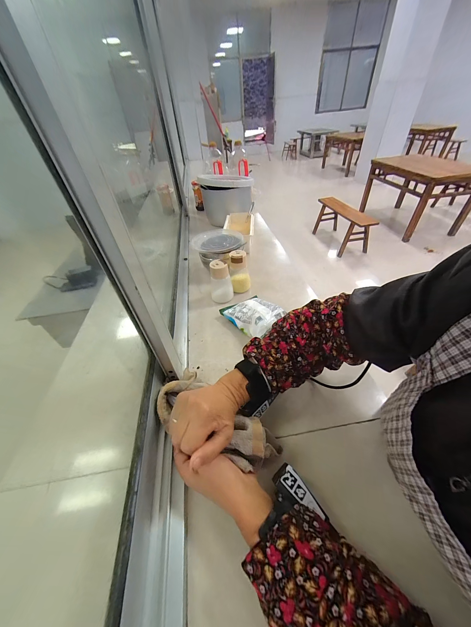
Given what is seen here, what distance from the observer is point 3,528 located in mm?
302

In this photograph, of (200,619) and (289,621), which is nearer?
(289,621)

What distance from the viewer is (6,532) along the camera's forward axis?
29.8 cm

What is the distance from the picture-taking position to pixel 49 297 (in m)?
1.079

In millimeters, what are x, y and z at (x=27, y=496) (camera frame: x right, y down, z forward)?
(-303, 267, 328)

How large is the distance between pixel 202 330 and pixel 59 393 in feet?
1.043

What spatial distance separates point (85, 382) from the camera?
0.472 metres

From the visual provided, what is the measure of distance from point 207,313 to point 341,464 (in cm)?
41.9

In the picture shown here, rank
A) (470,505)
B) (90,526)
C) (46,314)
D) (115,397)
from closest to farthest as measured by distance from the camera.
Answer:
(470,505), (90,526), (115,397), (46,314)

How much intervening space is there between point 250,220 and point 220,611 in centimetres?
95.6

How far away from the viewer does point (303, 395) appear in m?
0.421

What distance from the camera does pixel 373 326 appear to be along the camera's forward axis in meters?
0.271

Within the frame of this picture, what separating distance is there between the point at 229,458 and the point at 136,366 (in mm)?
294

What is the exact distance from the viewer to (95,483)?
33.4cm

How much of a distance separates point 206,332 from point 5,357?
4.677ft

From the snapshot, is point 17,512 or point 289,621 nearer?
point 289,621

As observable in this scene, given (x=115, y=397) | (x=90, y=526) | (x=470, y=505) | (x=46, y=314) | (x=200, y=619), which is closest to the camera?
(x=470, y=505)

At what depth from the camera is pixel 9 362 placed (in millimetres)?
1269

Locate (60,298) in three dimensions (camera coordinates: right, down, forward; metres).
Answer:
(-0.864, -0.074, 1.110)

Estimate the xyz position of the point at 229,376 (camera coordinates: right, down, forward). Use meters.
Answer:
(-0.010, 0.099, 0.353)

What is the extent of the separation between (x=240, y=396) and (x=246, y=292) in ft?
1.171

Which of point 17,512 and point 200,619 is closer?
point 200,619

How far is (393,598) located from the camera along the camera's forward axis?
0.670ft
